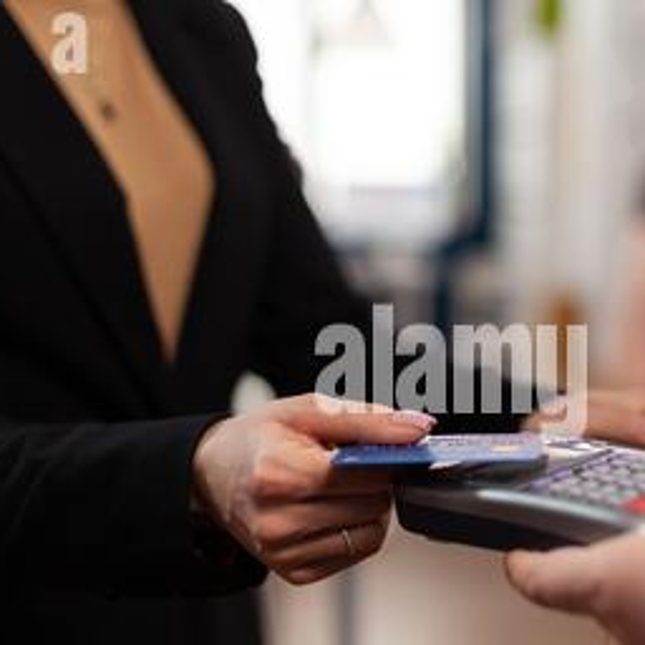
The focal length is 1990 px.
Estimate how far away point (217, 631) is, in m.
1.087
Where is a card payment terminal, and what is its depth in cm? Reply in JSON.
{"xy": [537, 497], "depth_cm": 74.5}
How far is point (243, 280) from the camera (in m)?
1.070
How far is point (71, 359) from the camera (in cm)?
97.8
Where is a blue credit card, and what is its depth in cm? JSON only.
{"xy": [444, 452], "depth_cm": 77.2}
